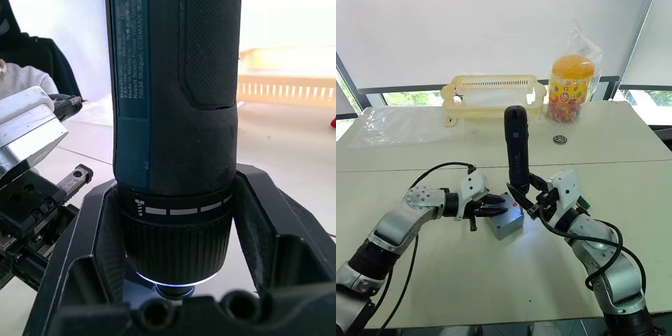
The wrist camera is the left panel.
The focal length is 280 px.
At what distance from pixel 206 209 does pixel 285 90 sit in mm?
380

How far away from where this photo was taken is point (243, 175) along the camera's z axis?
3.30 inches

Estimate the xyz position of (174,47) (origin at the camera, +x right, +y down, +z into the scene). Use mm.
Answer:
(1, -28, 65)

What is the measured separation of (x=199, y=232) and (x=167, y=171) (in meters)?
0.022

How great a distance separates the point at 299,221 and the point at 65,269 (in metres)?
0.054

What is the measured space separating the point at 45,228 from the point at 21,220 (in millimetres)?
21

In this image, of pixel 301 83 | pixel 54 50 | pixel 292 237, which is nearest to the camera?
pixel 292 237

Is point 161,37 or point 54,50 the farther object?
point 54,50

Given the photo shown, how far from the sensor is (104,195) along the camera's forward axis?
0.082 metres

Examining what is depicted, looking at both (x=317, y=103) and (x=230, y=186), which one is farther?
(x=317, y=103)

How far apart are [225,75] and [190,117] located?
14 millimetres

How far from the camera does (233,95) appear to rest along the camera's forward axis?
76 mm

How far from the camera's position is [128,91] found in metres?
0.071

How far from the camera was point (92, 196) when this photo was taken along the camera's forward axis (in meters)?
0.082

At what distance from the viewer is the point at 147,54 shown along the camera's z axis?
0.215 ft

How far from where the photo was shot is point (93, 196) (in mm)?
82

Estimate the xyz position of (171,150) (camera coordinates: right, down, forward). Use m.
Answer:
(0.001, -0.004, 0.072)

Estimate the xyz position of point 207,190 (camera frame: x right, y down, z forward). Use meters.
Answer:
(0.011, 0.006, 0.077)

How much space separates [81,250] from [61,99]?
0.138 metres

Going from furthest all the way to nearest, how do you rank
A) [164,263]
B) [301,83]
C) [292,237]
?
[301,83] → [164,263] → [292,237]

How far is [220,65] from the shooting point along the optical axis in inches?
2.73

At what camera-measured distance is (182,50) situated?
0.065 m
